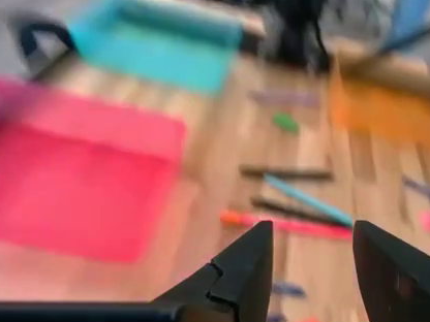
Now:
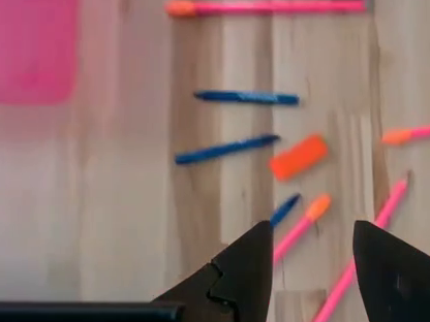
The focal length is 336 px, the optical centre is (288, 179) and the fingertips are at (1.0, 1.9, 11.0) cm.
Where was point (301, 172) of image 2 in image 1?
out of view
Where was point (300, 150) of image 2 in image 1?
out of view
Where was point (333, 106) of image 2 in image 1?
[329, 301]
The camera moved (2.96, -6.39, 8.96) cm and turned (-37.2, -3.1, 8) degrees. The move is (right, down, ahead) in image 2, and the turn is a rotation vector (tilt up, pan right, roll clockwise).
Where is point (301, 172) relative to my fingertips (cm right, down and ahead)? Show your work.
Match in image 1: out of view, so can't triangulate
Depth ≈ 29.1 cm
Right of the camera = (x − centre x) × depth ÷ focal length = (301 − 288) × 29.1 ÷ 336 = 1.1 cm
Down from the camera = (y − centre y) × depth ÷ focal length = (172 − 179) × 29.1 ÷ 336 = -0.6 cm
Offset = (right, down, depth) − fingertips = (1.1, -0.6, 29.1) − (1.0, 1.9, 11.0) = (0.1, -2.5, 18.1) cm
Between the fingers? no
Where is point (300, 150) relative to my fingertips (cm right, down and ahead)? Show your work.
Match in image 1: out of view, so can't triangulate
Depth ≈ 29.1 cm
Right of the camera = (x − centre x) × depth ÷ focal length = (300 − 288) × 29.1 ÷ 336 = 1.0 cm
Down from the camera = (y − centre y) × depth ÷ focal length = (150 − 179) × 29.1 ÷ 336 = -2.5 cm
Offset = (right, down, depth) − fingertips = (1.0, -2.5, 29.1) − (1.0, 1.9, 11.0) = (0.0, -4.4, 18.1) cm
Between the fingers? no
